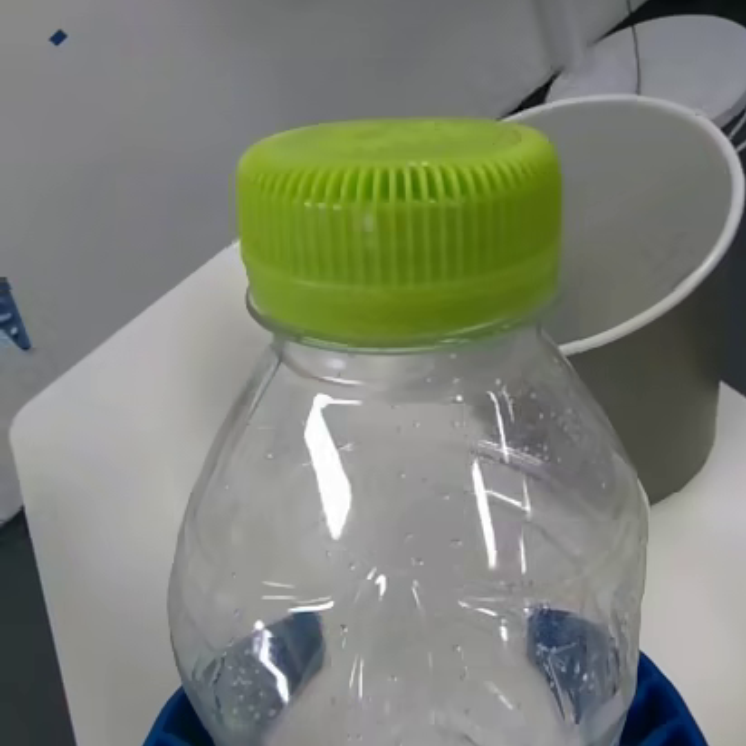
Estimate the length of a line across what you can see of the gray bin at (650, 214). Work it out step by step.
True size ~ 26.6 cm
Edge pixels: (620, 97), (682, 485)
Size in pixels = sqrt((682 - 620)**2 + (485 - 97)**2) = 393 px
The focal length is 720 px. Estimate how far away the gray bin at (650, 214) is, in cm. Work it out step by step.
Depth = focal length * true size / size in pixels = 720 * 26.6 / 393 = 48.7 cm
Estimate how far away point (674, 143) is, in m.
0.421
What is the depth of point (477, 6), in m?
1.828
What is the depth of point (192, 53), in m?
1.527
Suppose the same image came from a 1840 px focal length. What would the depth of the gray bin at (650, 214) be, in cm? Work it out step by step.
Depth = focal length * true size / size in pixels = 1840 * 26.6 / 393 = 124.5 cm
